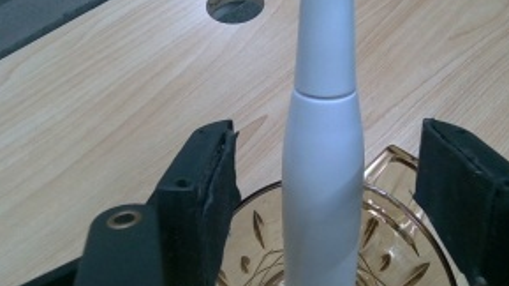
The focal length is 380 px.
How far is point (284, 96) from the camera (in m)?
0.270
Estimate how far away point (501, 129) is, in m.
0.251
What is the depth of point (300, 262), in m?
0.098
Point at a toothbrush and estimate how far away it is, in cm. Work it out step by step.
Location: (324, 150)
Edges: (286, 127), (361, 127)
Apparent span = 361 - 286 = 75 px
Actual span ≈ 1.6 cm
Distance from the camera = focal length × actual span / apparent span = 380 × 1.6 / 75 = 8.1 cm
